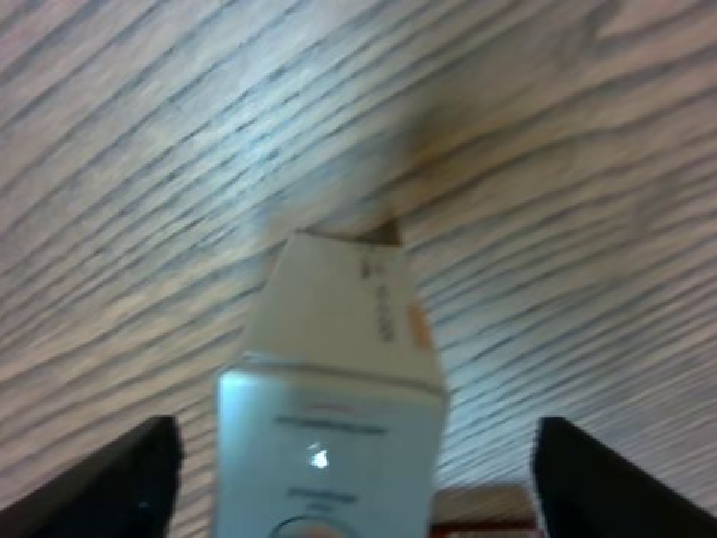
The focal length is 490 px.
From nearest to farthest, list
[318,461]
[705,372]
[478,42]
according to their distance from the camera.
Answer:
[318,461] < [478,42] < [705,372]

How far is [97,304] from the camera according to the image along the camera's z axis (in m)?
0.151

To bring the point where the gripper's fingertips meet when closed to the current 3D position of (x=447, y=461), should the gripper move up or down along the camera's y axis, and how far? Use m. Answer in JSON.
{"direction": "down", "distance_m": 0.031}

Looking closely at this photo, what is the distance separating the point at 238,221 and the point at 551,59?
0.097 m

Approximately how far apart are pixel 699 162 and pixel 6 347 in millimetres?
218

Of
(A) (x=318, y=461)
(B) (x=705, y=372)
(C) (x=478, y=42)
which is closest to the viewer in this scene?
(A) (x=318, y=461)

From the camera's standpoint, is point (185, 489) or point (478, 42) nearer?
point (478, 42)

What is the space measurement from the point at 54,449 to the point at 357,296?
0.134m

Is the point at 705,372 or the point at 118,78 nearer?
the point at 118,78

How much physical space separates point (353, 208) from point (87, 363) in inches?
4.01

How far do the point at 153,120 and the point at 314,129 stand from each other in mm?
45

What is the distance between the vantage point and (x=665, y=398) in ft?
0.516

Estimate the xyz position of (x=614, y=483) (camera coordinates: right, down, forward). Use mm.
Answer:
(35, 29, 66)

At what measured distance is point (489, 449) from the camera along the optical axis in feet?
0.539

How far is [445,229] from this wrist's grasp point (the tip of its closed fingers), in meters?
0.071

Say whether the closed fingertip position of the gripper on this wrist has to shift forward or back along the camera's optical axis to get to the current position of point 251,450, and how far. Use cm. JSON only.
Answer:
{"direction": "back", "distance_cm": 1.7}

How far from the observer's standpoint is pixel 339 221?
0.464 ft

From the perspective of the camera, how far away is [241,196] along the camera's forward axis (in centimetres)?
14.0

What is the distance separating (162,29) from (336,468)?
0.385ft

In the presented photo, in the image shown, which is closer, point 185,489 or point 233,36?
point 233,36

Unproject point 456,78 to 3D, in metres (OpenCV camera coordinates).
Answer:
(0.026, -0.051, 0.129)

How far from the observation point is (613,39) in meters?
0.125

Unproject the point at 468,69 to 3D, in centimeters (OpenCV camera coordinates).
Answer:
(2.9, -5.3, 12.8)

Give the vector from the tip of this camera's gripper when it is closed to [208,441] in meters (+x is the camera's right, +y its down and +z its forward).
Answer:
(-0.050, 0.025, 0.070)

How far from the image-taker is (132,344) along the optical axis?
15.5 cm

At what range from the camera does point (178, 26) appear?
126 mm

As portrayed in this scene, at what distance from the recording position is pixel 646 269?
0.473ft
